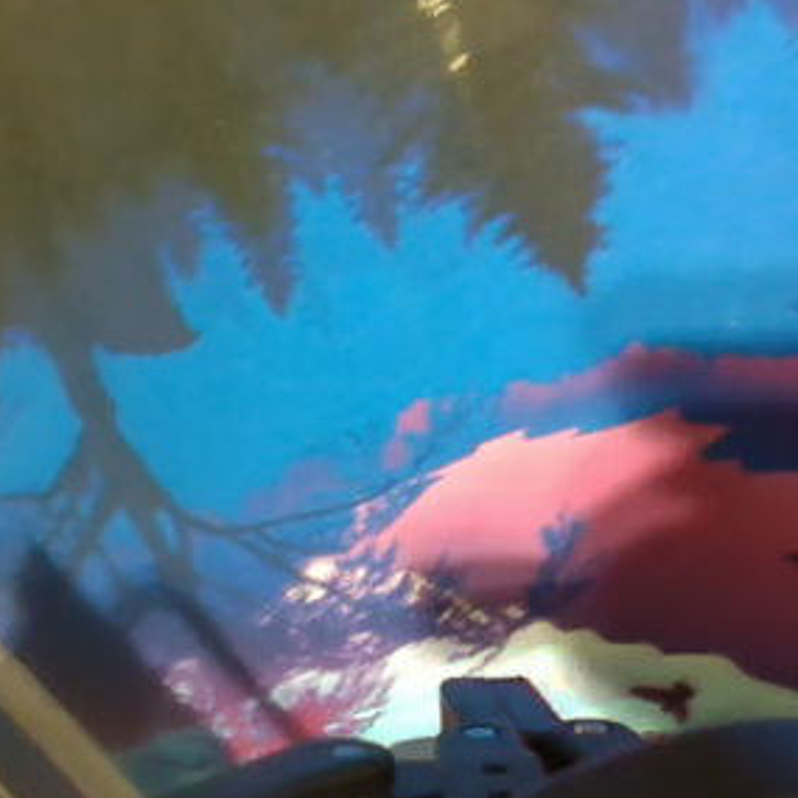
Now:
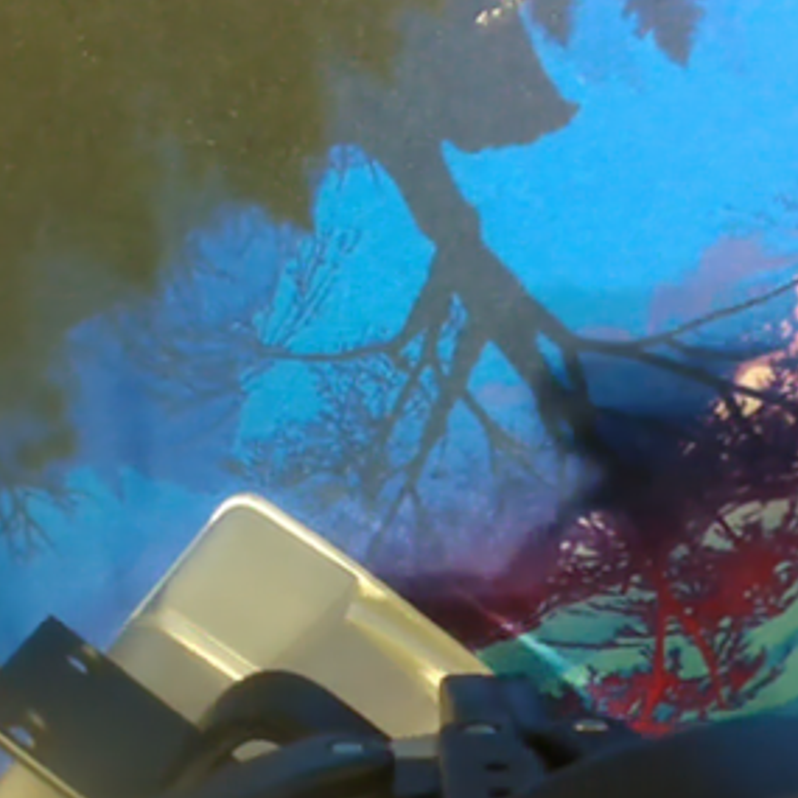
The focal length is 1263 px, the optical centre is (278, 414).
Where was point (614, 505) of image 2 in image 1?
[206, 656]
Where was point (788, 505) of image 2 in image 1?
[339, 678]
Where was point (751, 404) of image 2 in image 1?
[316, 593]
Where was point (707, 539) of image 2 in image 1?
[273, 695]
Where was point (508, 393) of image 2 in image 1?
[132, 552]
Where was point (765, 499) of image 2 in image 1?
[322, 670]
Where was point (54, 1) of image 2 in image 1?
out of view
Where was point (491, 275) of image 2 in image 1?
[124, 456]
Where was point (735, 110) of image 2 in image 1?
[320, 359]
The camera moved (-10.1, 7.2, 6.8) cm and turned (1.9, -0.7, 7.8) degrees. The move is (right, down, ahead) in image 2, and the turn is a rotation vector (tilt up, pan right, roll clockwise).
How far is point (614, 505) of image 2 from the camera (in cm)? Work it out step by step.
In image 1: (206, 656)
Lens distortion: small
Corrected for the turn = (206, 656) rotated by (-1.9, 0.7, -7.8) degrees = (258, 706)
Disparity in x = 258 - 614 = -356 px
Pixels from centre = 258 - 278 = -20 px
Depth = (focal length · move right - pixels from centre · move ahead) / disparity = (1263 · (-10.1) - (-20) · 6.8) / (-356) = (-12756.3 - (-136)) / (-356) = -12620.3 / (-356) = 35.5 cm
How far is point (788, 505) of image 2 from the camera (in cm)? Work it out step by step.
In image 1: (339, 678)
Lens distortion: small
Corrected for the turn = (339, 678) rotated by (-1.9, 0.7, -7.8) degrees = (393, 710)
Disparity in x = 393 - 788 = -395 px
Pixels from centre = 393 - 278 = 115 px
Depth = (focal length · move right - pixels from centre · move ahead) / disparity = (1263 · (-10.1) - 115 · 6.8) / (-395) = (-12756.3 - 782) / (-395) = -13538.3 / (-395) = 34.3 cm
